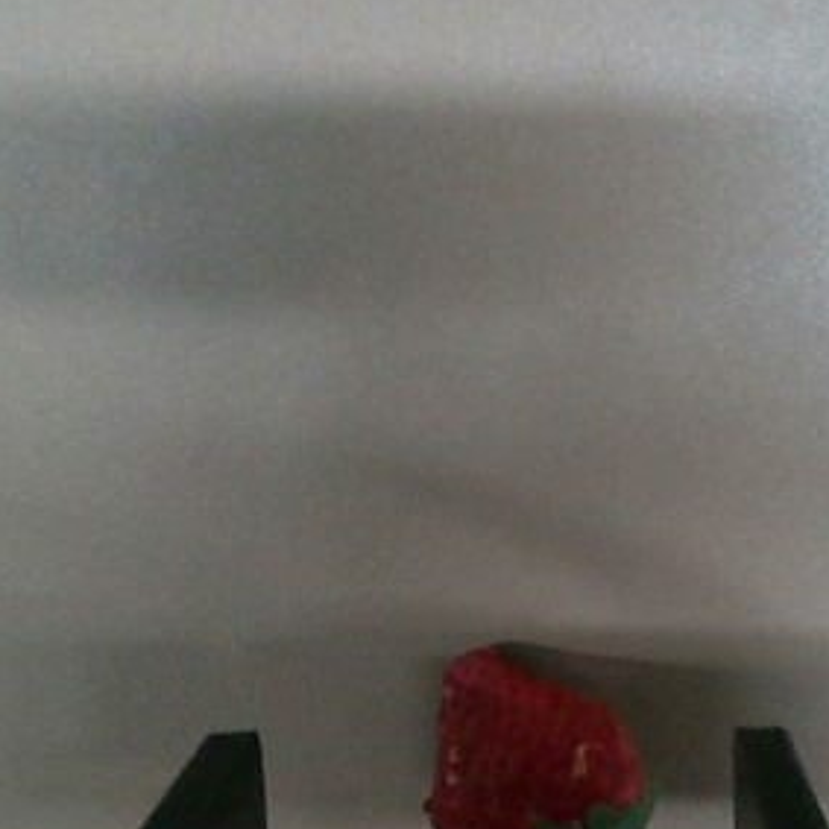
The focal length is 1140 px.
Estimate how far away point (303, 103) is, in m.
0.168
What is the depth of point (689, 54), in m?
0.163
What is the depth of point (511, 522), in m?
0.175
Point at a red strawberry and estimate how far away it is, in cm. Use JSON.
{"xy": [537, 807], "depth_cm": 15.5}
